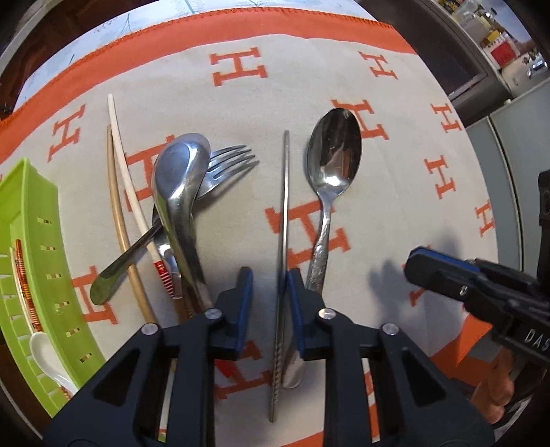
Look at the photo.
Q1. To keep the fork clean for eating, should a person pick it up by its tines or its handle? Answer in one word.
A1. Handle

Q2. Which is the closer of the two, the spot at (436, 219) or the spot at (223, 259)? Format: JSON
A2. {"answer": "spot at (223, 259)"}

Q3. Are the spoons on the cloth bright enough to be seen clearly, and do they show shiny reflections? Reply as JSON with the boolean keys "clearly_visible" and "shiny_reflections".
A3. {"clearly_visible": true, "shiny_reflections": true}

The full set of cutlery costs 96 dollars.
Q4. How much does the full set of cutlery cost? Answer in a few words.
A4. 96 dollars

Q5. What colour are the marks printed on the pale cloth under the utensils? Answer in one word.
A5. Orange

